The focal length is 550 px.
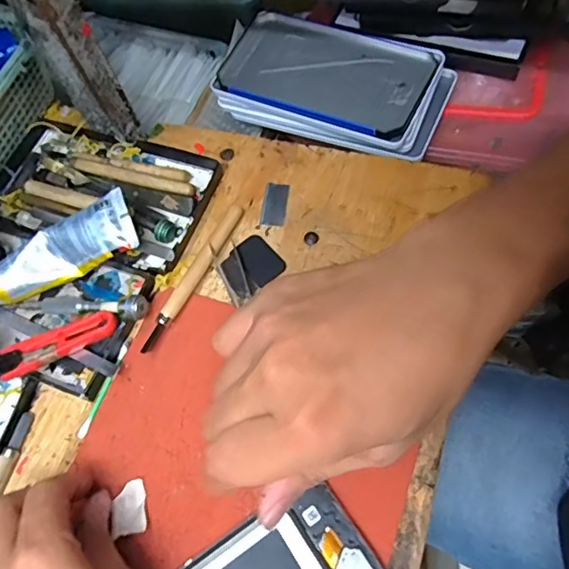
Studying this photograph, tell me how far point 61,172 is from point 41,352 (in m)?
0.157

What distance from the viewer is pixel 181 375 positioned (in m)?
0.368

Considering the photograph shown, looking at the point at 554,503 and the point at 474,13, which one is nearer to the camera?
the point at 554,503

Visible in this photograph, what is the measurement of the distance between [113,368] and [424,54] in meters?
0.357

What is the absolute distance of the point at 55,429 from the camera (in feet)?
1.207

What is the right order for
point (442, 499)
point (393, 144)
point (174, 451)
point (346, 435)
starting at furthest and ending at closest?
1. point (393, 144)
2. point (442, 499)
3. point (174, 451)
4. point (346, 435)

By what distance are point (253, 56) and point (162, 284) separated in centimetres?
23.1

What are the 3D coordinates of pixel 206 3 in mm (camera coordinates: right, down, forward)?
(-95, -341, 659)

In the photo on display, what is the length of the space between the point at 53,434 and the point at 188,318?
0.118 metres

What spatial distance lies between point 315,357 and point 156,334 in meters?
0.196

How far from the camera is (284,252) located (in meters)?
0.402

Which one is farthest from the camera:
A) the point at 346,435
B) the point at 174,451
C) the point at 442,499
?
the point at 442,499

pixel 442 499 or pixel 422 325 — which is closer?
pixel 422 325

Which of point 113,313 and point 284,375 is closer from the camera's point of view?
point 284,375

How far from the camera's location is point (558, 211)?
0.241 meters

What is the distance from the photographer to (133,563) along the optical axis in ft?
1.033

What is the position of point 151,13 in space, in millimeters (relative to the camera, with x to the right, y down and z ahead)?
(-163, -332, 667)

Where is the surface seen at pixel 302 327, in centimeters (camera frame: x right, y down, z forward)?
(0.7, 1.7, 21.8)

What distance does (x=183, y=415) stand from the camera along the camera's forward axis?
357 mm

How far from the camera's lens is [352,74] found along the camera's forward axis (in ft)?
1.533

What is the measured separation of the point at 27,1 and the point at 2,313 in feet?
0.708

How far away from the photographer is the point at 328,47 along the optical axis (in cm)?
48.2

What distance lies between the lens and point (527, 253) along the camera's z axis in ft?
0.746
